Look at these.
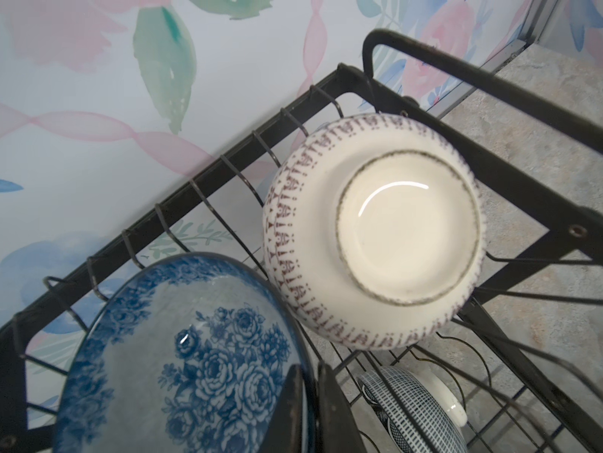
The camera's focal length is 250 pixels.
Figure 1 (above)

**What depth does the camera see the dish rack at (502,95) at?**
99 mm

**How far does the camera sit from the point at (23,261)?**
249 mm

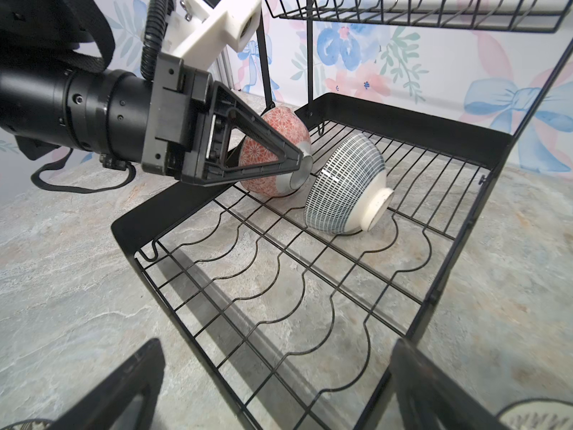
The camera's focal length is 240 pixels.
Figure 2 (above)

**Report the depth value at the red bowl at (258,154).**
282 mm

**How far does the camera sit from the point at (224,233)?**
331 mm

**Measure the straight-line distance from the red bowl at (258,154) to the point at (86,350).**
267 mm

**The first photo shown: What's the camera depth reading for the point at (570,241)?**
104 mm

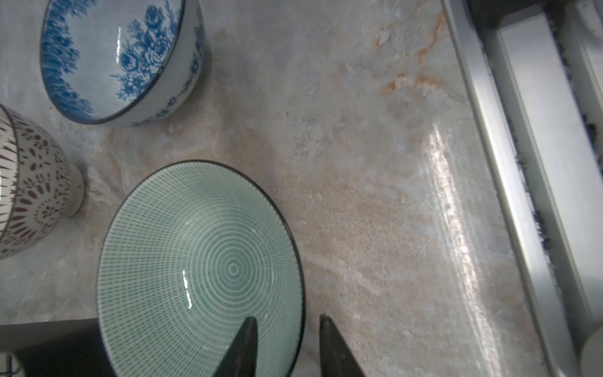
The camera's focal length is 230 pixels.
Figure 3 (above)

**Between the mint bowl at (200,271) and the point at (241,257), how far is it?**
29 mm

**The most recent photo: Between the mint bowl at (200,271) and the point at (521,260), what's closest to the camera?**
the point at (521,260)

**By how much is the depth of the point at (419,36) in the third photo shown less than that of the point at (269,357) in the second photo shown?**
81 mm

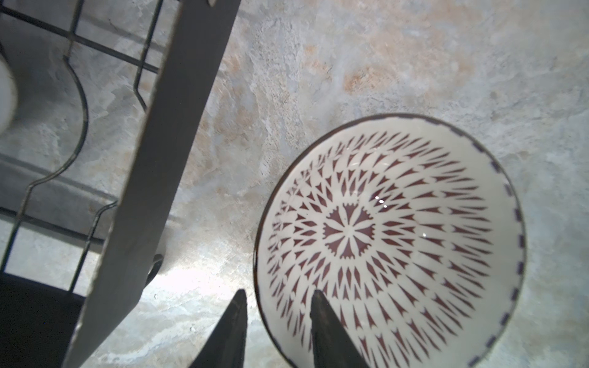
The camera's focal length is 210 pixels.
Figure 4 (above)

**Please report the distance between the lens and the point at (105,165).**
130 mm

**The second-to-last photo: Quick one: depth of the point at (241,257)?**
157 mm

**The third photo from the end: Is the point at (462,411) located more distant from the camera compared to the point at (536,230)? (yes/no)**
no

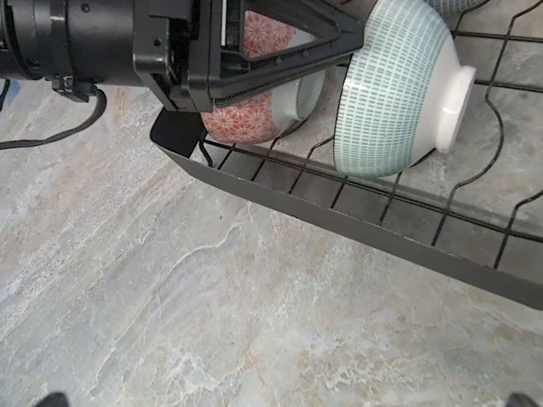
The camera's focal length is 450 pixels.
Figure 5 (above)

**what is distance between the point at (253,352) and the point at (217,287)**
57 mm

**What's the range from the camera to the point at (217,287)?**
362 mm

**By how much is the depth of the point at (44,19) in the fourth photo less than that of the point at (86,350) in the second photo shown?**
126 mm

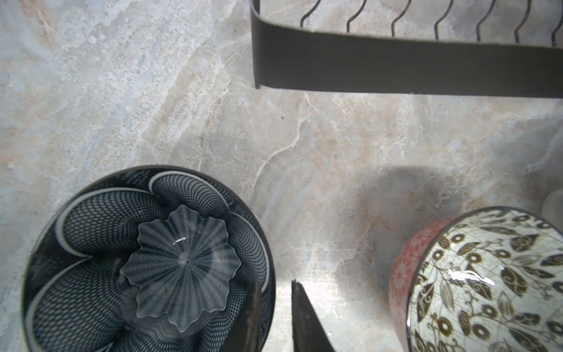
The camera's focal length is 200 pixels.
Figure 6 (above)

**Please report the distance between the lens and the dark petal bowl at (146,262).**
131 mm

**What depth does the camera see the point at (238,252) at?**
122 mm

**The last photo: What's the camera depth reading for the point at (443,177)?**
172 mm

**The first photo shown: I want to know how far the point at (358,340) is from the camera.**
100 mm

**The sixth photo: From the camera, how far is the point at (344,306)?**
159 mm

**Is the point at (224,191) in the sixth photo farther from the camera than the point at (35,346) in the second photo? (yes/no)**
no

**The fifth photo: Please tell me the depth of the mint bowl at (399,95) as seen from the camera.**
241 mm

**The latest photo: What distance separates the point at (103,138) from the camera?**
152 mm

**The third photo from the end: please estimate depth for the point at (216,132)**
134 mm

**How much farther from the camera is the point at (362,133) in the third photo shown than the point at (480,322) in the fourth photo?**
52 mm

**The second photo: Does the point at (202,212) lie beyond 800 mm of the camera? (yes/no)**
no

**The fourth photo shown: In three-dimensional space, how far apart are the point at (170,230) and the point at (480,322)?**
174 mm

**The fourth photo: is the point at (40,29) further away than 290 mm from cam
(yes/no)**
no

